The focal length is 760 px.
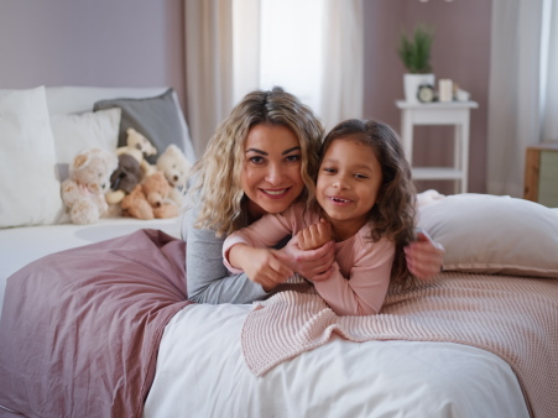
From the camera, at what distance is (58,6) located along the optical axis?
3.10 metres

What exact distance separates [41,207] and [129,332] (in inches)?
39.2

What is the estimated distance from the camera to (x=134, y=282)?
5.62 ft

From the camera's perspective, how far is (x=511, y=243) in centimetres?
169

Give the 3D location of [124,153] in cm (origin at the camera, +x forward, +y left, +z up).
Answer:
(263, 53, 19)

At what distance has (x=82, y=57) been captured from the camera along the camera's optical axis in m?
3.24

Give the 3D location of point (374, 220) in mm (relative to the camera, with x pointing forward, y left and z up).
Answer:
(1505, -189, -23)

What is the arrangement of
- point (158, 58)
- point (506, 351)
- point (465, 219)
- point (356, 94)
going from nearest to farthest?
point (506, 351)
point (465, 219)
point (158, 58)
point (356, 94)

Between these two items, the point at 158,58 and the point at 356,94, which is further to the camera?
the point at 356,94

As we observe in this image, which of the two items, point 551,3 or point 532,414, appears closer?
point 532,414

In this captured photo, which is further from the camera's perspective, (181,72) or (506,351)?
(181,72)

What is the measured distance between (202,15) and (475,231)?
2.50m

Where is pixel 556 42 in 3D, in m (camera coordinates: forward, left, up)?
(4.27, -1.57, 0.94)

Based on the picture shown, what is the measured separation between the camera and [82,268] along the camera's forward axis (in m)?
1.77

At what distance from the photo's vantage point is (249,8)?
3883 mm

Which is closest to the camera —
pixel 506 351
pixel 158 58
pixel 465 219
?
pixel 506 351

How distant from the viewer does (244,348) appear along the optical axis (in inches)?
52.7

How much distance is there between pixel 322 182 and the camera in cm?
148

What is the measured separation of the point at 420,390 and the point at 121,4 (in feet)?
8.95

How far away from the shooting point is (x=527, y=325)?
1.42 m

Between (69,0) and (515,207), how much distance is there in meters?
2.13

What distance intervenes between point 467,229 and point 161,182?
4.01 feet

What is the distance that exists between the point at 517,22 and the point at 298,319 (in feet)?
11.7
